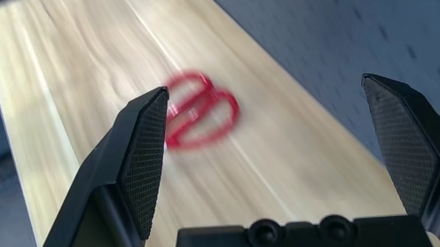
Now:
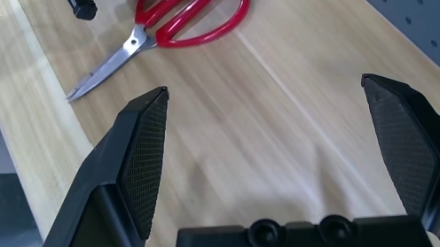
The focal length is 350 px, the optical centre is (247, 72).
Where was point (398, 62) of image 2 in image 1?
[366, 175]
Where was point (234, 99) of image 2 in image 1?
[232, 203]
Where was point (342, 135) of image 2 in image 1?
hidden
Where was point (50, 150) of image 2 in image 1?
hidden
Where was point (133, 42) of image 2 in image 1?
hidden
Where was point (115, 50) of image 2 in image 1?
hidden
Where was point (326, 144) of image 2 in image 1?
hidden
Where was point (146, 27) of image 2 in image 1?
hidden
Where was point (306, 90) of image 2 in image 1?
[292, 197]
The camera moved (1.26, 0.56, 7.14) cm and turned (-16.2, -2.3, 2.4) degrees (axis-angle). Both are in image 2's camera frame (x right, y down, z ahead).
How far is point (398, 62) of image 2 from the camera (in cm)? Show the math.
Match in image 1: (366, 175)
Lens distortion: small
With the camera's turn undone = (366, 175) rotated by (16.2, 2.3, -2.4) degrees = (379, 69)
Parallax in x = 379 - 398 = -19 px
Pixels from centre = 379 - 247 = 132 px
Depth = (focal length * move right - pixels from centre * move ahead) / parallax = (350 * 1.26 - 132 * 7.14) / (-19) = (441 - 942.48) / (-19) = -501.48 / (-19) = 26.4 cm
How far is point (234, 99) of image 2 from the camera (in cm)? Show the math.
Match in image 1: (232, 203)
Lens distortion: small
With the camera's turn undone = (232, 203) rotated by (16.2, 2.3, -2.4) degrees = (250, 99)
Parallax in x = 250 - 234 = 16 px
Pixels from centre = 250 - 247 = 3 px
Depth = (focal length * move right - pixels from centre * move ahead) / parallax = (350 * 1.26 - 3 * 7.14) / 16 = (441 - 21.42) / 16 = 419.58 / 16 = 26.2 cm
